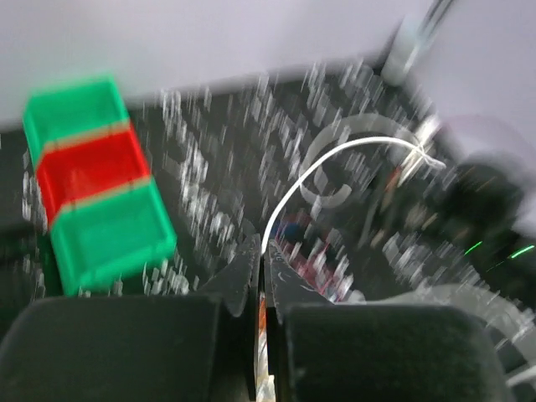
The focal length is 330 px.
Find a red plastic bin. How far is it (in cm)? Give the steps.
Pixel: (77, 172)
Opposite edges: (41, 191), (142, 152)
Span in the image = √((142 − 41)² + (191 − 152)²) = 108 px
True span ≈ 18.0 cm
Depth = focal length × true span / span in the image = 330 × 18.0 / 108 = 55.0 cm
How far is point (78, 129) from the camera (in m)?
0.645
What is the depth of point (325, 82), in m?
0.791
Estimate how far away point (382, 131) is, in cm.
75.2
